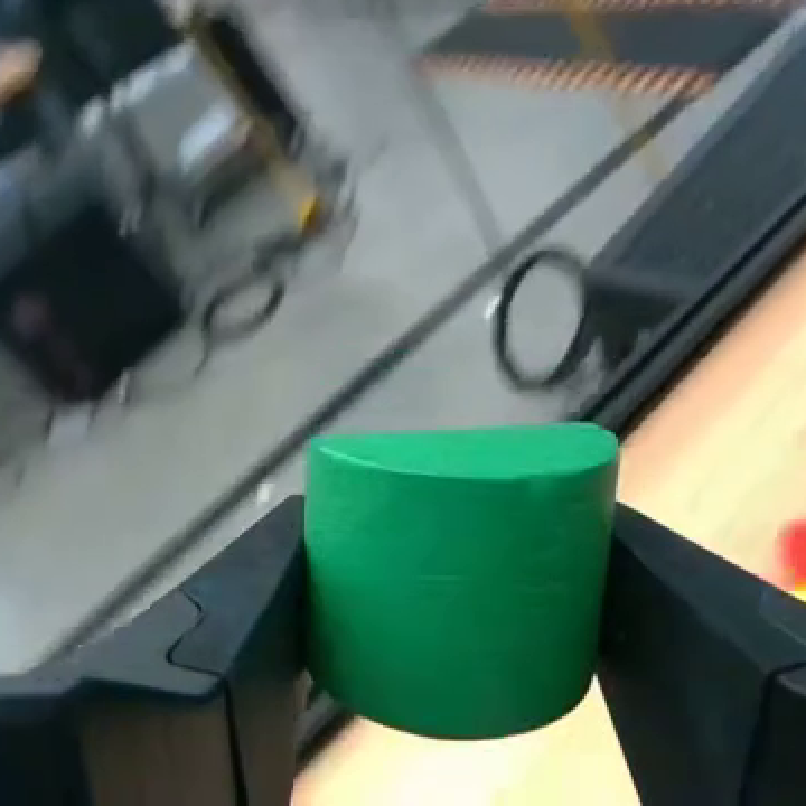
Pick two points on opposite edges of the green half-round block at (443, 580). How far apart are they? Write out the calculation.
Real size ~ 3.4 cm
Edge pixels: (312, 580), (603, 580)
Apparent size = 603 - 312 = 291 px
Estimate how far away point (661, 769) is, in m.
0.077
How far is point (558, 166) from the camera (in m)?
2.118
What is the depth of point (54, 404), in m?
2.260
